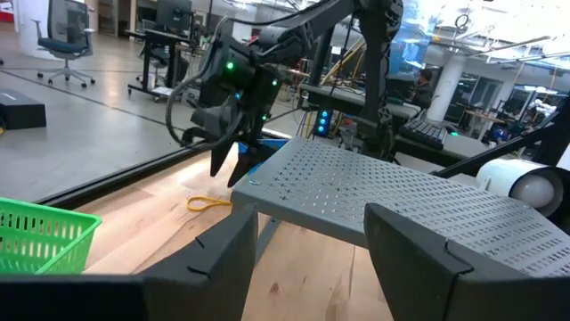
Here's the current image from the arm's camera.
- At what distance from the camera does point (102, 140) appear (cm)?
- 262.7 cm.
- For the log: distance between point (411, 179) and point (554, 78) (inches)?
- 182.3 in.
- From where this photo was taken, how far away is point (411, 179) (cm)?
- 33.7 cm.
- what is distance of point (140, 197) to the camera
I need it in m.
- 0.426 m.
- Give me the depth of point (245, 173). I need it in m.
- 0.496 m.
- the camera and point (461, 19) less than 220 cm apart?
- No.
